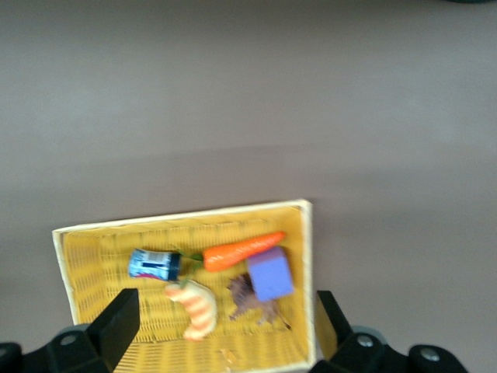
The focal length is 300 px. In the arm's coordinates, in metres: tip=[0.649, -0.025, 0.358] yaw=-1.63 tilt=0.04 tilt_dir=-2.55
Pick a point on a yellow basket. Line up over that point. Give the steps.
Yellow basket: pixel (77, 273)
Going straight down, the gripper lands at: (236, 192)
Error right in the picture ~ -0.259 m
Error up in the picture ~ -0.121 m
Picture right, in the arm's axes = (cos(yaw), sin(yaw)) = (cos(-1.63), sin(-1.63)) = (-0.059, -0.998)
Picture up, in the arm's axes = (-sin(yaw), cos(yaw)) = (0.998, -0.059)
Move = error right * picture right + error up * picture up = -0.259 * (-0.059, -0.998) + (-0.121) * (0.998, -0.059) = (-0.105, 0.266) m
Goal = tip + move = (0.649, -0.025) + (-0.105, 0.266) = (0.544, 0.241) m
Length of the move = sqrt((-0.105)**2 + 0.266**2) = 0.286 m
Lined up to begin with (within 0.02 m)? 0.286 >= 0.02, so no
